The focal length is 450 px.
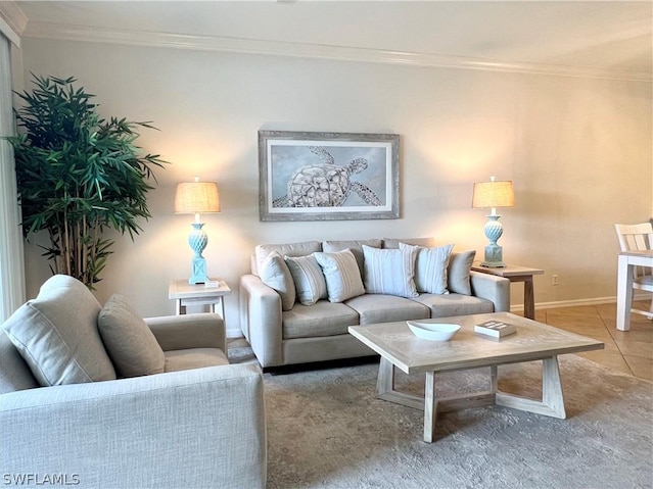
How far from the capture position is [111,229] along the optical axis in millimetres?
3648

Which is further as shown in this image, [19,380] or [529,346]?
[529,346]

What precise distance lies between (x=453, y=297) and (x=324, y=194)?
59.0 inches

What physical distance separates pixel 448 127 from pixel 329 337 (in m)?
2.60

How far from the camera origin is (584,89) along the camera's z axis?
4949 mm

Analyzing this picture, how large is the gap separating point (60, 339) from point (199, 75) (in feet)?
9.50

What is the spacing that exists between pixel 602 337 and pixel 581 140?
7.54 ft

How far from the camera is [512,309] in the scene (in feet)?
16.0

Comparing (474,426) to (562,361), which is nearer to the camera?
(474,426)

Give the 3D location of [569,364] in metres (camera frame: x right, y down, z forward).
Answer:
(1.76, 0.87, 3.23)

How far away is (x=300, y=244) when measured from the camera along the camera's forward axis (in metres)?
3.85

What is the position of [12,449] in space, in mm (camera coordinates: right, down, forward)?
(-1004, 657, 1425)

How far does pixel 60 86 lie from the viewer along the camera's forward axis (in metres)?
3.47

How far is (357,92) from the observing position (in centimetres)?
422

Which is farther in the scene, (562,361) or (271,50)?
(271,50)

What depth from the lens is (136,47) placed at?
364 centimetres

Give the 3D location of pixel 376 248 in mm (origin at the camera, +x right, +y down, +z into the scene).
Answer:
(437, 36, 3891)

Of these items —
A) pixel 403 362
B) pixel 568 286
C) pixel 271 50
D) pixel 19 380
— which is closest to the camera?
pixel 19 380

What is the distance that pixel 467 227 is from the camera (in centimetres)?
467

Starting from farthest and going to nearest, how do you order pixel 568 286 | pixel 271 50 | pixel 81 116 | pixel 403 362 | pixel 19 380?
pixel 568 286
pixel 271 50
pixel 81 116
pixel 403 362
pixel 19 380

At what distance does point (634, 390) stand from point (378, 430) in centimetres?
170

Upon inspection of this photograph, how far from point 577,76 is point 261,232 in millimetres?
3889

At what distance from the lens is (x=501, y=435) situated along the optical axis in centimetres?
224
